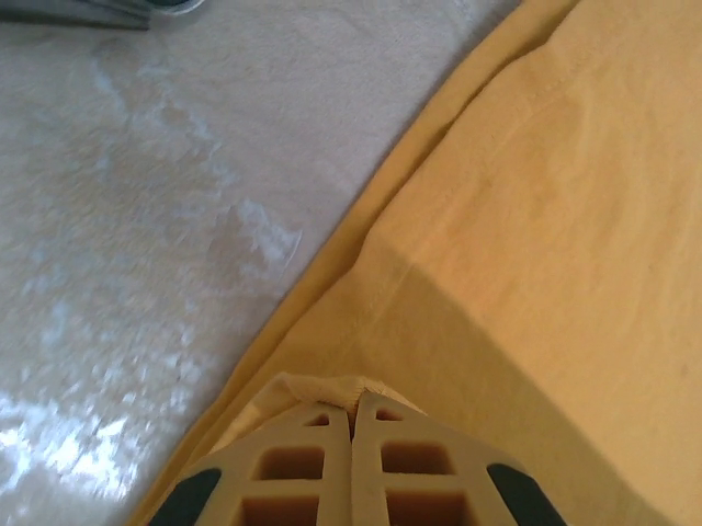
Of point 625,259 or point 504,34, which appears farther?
point 625,259

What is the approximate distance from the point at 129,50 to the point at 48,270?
5.9 centimetres

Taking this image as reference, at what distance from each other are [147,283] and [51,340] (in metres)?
0.03

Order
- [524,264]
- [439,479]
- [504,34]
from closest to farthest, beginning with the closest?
[439,479] → [504,34] → [524,264]

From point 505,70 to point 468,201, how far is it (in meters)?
0.05

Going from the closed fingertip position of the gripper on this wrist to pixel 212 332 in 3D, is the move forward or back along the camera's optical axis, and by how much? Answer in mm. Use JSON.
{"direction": "forward", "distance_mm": 33}

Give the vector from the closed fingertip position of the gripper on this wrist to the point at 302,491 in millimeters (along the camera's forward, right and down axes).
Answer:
(-35, -7, -2)

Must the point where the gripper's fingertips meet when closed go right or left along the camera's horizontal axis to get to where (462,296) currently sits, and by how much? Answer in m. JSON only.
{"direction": "right", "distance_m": 0.042}

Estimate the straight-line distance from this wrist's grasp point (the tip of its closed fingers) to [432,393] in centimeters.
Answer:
7.7

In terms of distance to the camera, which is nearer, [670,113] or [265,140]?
[265,140]

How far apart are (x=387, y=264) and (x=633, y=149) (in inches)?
5.09

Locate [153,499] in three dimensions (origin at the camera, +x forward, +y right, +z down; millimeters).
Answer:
(127, -58, 72)

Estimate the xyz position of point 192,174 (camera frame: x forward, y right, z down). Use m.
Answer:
(0.117, -0.042, -0.024)

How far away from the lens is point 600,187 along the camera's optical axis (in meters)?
0.18

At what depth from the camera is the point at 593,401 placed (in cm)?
20.3

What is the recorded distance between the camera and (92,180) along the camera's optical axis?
0.11 metres

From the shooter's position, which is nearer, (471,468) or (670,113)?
(471,468)

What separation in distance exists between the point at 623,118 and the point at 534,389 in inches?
4.78

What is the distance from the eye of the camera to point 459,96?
0.14m

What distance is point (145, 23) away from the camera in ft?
0.32

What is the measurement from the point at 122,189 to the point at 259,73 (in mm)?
49

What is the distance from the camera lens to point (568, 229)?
176 millimetres

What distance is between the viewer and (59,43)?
3.96 inches

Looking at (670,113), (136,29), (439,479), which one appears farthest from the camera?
(670,113)

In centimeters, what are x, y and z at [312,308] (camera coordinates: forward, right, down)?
(13.6, -1.1, 1.5)

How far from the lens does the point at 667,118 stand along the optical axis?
190 millimetres

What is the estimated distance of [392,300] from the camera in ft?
0.48
